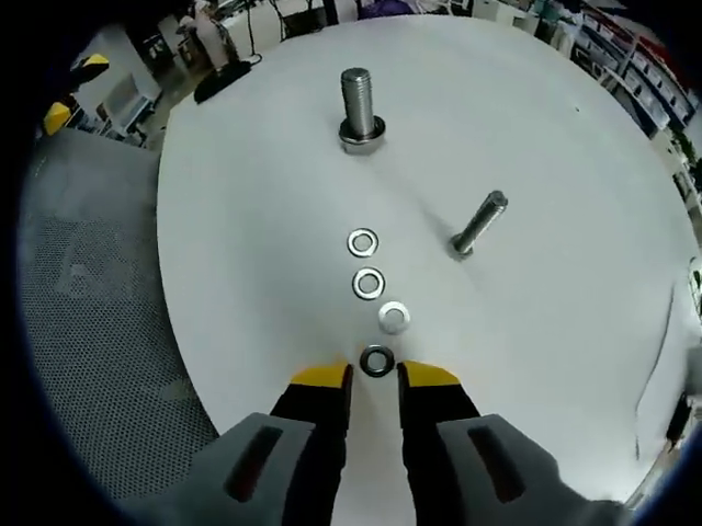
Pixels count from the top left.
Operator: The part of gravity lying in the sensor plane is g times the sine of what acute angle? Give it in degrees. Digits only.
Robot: 18
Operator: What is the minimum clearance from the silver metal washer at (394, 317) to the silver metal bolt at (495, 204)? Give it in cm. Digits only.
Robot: 4.5
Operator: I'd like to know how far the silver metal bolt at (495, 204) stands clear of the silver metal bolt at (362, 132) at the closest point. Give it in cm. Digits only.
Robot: 8.5
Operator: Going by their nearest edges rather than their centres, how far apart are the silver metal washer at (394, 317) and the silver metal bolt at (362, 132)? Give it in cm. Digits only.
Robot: 10.9
